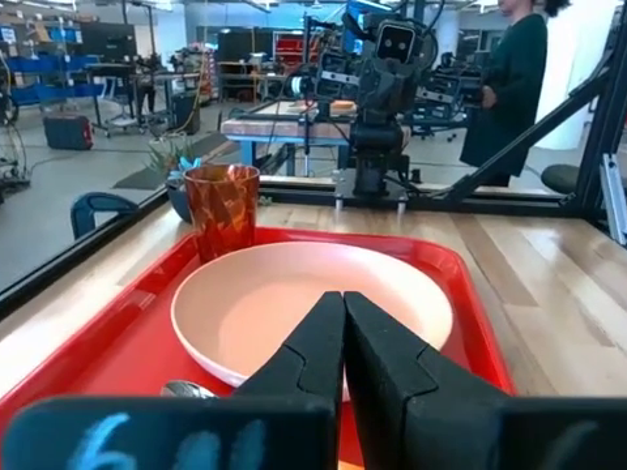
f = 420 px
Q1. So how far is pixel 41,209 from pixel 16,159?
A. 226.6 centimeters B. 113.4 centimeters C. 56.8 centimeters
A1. B

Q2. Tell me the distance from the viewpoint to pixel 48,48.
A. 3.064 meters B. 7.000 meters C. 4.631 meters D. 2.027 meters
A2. C

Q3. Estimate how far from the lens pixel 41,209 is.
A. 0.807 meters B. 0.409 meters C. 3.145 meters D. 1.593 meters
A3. C

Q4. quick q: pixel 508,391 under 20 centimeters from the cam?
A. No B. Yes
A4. A

